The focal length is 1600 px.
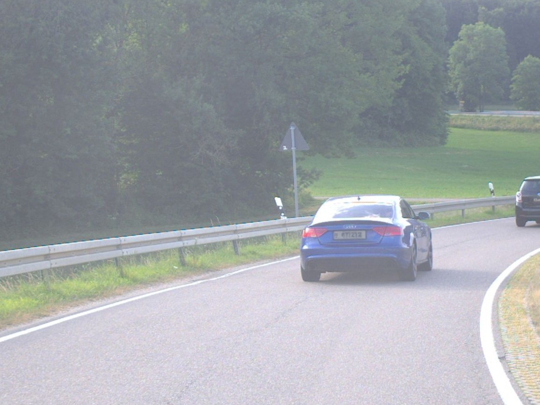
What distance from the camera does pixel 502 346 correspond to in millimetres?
16097

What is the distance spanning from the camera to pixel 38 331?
17339mm

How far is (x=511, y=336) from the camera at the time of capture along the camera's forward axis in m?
17.1

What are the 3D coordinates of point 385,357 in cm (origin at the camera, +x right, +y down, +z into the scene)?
(107, 143, 1490)

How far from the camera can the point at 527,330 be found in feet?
58.6

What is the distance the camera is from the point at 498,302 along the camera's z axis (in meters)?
21.5

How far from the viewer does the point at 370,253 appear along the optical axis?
78.2 ft

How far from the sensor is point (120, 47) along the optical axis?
2948 inches

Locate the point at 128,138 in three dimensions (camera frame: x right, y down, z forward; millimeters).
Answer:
(-6524, -2919, 73834)

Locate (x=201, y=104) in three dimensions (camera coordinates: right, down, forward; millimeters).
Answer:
(-3367, -4780, 78525)

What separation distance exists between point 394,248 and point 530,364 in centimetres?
957

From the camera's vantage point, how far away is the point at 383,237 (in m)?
24.0

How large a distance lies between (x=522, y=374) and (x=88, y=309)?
8.29 m

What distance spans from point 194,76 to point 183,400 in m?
67.8

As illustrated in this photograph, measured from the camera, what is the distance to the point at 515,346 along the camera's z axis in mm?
16047
